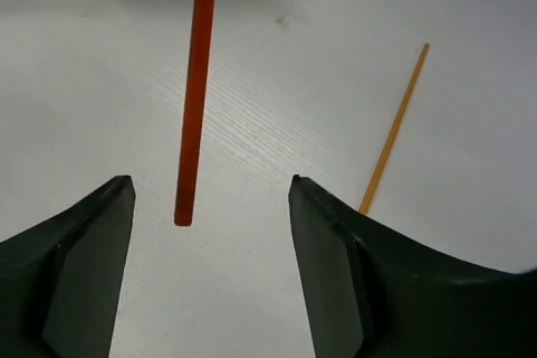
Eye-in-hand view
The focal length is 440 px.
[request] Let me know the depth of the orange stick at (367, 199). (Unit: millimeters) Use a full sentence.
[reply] The orange stick at (367, 199) sits 391 millimeters from the camera.
